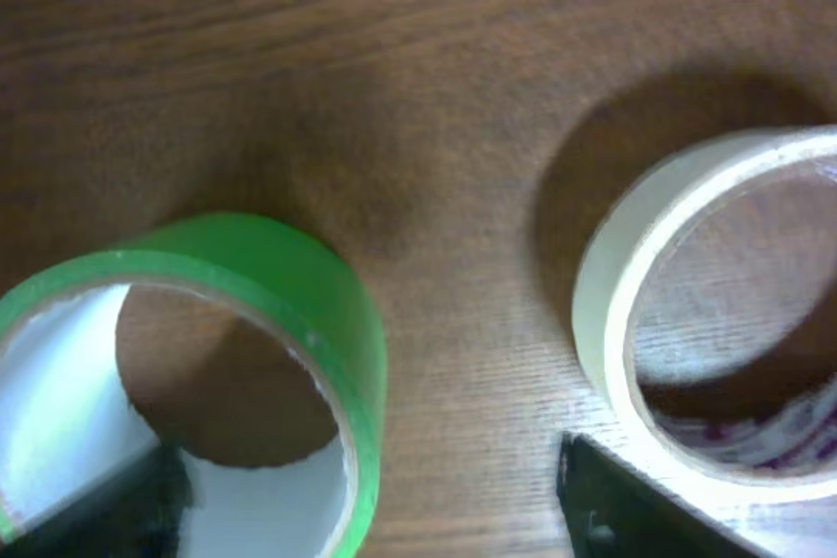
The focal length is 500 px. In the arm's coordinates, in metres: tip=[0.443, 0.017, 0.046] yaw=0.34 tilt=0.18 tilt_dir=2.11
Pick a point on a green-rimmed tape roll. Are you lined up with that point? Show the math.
Green-rimmed tape roll: pixel (48, 425)
Where the gripper would land: (376, 451)
Error right in the image ≈ -0.079 m
Error up in the image ≈ -0.008 m, ignoring height (the point only appears above the landing spot because of the viewpoint)
Image right, in the arm's axes = (cos(yaw), sin(yaw)) = (cos(0.34), sin(0.34)) = (0.943, 0.333)
Image up, in the arm's axes = (-sin(yaw), cos(yaw)) = (-0.333, 0.943)
Move = error right · image right + error up · image up = -0.079 · (0.943, 0.333) + (-0.008) · (-0.333, 0.943) = (-0.072, -0.034) m
Goal = tip + move = (0.443, 0.017) + (-0.072, -0.034) = (0.371, -0.017) m
Distance to move = √((-0.072)² + (-0.034)²) = 0.080 m
Lined up (within 0.02 m)? 0.080 ≥ 0.02, so no
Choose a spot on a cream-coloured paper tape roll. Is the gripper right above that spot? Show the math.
Cream-coloured paper tape roll: pixel (803, 456)
Where the gripper would land: (376, 451)
Error right in the image ≈ 0.111 m
Error up in the image ≈ -0.021 m
Image right, in the arm's axes = (cos(yaw), sin(yaw)) = (cos(0.34), sin(0.34)) = (0.943, 0.333)
Image up, in the arm's axes = (-sin(yaw), cos(yaw)) = (-0.333, 0.943)
Move = error right · image right + error up · image up = 0.111 · (0.943, 0.333) + (-0.021) · (-0.333, 0.943) = (0.112, 0.017) m
Goal = tip + move = (0.443, 0.017) + (0.112, 0.017) = (0.555, 0.034) m
Distance to move = √(0.112² + 0.017²) = 0.113 m
Lined up (within 0.02 m)? 0.113 ≥ 0.02, so no
